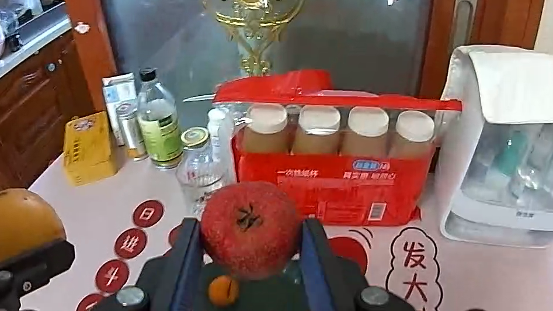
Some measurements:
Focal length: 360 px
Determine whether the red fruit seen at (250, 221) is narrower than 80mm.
yes
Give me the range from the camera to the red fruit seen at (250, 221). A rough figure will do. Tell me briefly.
Its depth is about 112mm.
